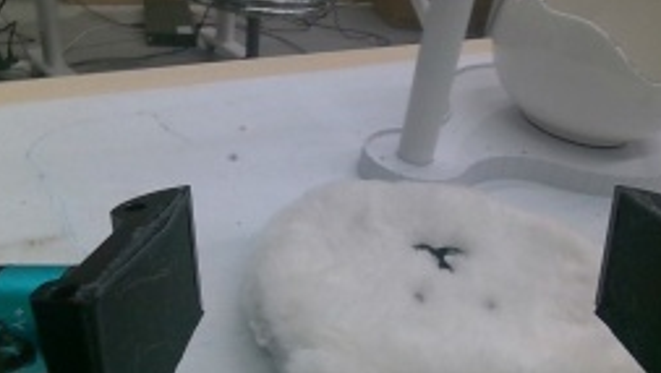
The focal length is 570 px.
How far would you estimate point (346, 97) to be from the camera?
39.2 cm

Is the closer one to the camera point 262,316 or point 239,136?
point 262,316

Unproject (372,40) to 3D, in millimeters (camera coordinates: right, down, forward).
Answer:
(179, -617, 2433)

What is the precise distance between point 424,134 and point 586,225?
0.329 ft

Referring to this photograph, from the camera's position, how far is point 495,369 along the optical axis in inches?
6.33

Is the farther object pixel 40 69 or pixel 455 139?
pixel 40 69

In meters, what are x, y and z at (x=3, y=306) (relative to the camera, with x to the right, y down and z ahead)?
(-0.044, 0.016, 0.076)

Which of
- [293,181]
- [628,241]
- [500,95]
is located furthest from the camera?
[500,95]

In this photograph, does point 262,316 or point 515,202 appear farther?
point 515,202

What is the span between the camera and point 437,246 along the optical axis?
0.223 metres

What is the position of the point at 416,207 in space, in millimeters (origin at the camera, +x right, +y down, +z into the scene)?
(36, 9, 234)

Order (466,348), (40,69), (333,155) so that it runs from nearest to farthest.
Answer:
(466,348)
(333,155)
(40,69)

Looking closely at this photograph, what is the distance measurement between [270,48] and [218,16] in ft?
0.717

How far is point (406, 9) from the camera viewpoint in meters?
2.602

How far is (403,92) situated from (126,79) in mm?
189

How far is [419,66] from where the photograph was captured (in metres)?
0.282

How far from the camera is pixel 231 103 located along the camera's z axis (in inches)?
14.28

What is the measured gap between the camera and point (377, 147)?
0.312 metres

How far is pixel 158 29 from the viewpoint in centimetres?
205.7

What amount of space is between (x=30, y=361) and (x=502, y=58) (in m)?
0.326

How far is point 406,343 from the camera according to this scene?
0.168m

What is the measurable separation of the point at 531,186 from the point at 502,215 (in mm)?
98
